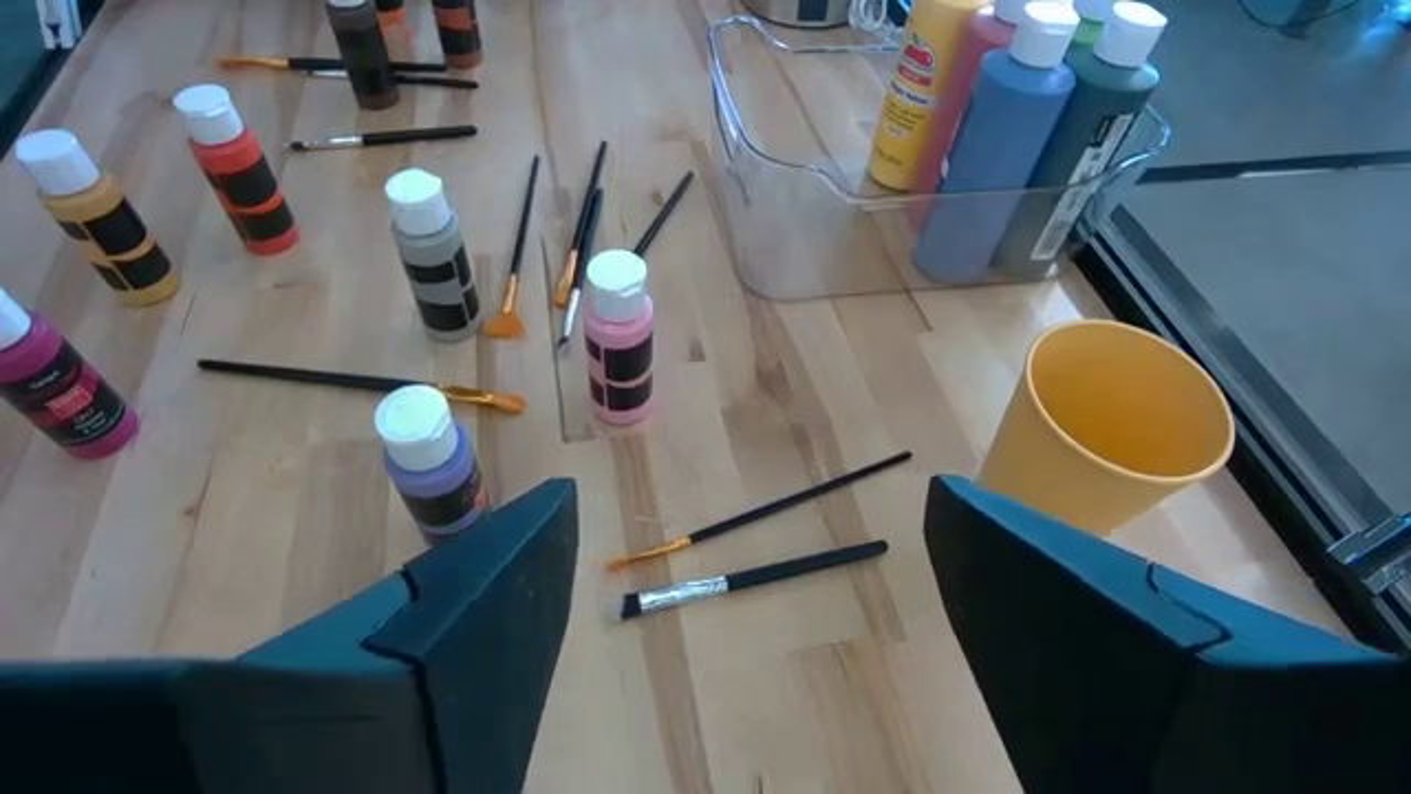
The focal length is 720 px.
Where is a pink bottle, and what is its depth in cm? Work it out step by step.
Position in the image: (620, 327)
Endpoints: (585, 337), (651, 337)
Apparent size = 651 - 585 = 66 px
Actual size ≈ 3.1 cm
Distance from the camera = focal length · actual size / apparent size = 720 · 3.1 / 66 = 33.8 cm
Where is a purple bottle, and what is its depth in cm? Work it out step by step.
Position in the image: (428, 455)
Endpoints: (390, 477), (469, 442)
Apparent size = √((469 - 390)² + (477 - 442)²) = 86 px
Actual size ≈ 3.2 cm
Distance from the camera = focal length · actual size / apparent size = 720 · 3.2 / 86 = 26.8 cm
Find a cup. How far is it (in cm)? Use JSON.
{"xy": [1114, 433], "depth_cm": 33.2}
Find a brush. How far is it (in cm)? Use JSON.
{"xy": [508, 329], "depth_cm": 42.3}
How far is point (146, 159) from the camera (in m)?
0.504
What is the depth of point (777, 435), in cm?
39.1
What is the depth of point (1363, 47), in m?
2.654
